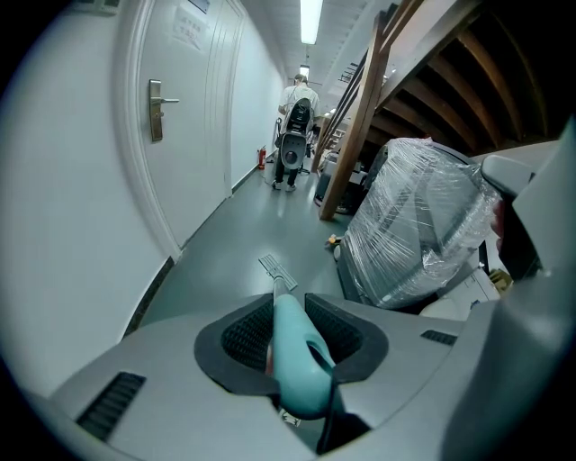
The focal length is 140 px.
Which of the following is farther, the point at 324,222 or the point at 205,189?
the point at 324,222

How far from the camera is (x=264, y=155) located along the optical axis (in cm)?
293.9

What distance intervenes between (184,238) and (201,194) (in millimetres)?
474

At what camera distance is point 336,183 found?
150.8 cm

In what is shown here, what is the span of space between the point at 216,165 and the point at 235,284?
1298 mm

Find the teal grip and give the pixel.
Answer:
(297,356)

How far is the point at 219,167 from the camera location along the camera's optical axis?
143.3 cm

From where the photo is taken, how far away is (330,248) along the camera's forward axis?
1.484 metres

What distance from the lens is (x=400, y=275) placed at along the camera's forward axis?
60.7 cm

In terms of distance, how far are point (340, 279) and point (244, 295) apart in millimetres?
862

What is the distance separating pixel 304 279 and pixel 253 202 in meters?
1.318

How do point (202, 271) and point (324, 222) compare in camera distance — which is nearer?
point (202, 271)

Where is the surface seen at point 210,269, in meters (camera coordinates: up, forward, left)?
(-0.340, 1.025, 0.653)

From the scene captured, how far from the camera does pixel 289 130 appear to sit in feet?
5.467

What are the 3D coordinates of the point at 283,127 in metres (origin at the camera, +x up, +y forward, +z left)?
(1.471, 1.693, 0.073)

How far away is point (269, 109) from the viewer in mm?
2586

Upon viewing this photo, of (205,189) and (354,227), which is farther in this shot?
(205,189)

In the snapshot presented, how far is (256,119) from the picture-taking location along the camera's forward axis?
206.3 centimetres
